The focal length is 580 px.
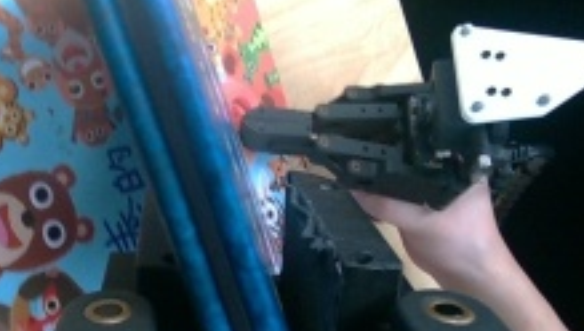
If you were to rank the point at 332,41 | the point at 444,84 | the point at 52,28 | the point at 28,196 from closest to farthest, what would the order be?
the point at 28,196, the point at 52,28, the point at 444,84, the point at 332,41

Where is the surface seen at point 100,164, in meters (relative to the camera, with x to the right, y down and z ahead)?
(-0.093, -0.001, 0.272)

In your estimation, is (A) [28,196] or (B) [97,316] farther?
(A) [28,196]

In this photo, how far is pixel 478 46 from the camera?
314 mm

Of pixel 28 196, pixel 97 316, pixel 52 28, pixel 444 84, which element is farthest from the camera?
pixel 444 84

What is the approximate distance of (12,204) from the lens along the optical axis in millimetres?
234

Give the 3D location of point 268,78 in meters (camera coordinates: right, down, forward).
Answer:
(-0.017, -0.055, 0.382)

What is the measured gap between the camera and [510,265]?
405mm

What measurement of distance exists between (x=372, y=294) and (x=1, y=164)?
0.20 meters

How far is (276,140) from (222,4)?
0.09 m

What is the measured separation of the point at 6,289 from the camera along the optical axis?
22.6 centimetres

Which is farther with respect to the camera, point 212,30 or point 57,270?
point 212,30

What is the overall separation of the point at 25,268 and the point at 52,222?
2.4 cm

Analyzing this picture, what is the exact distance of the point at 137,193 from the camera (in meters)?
0.29

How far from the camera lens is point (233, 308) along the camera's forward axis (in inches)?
2.98

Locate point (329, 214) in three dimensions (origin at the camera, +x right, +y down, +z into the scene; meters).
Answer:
(0.005, 0.008, 0.094)

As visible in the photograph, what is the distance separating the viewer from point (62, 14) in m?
0.27

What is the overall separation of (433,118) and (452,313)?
271 mm

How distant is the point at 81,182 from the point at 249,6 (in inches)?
6.84

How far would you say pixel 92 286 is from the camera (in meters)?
0.26

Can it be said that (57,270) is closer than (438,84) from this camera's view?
Yes

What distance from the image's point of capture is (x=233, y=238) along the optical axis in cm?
7.4

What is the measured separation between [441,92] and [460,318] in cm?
27.1
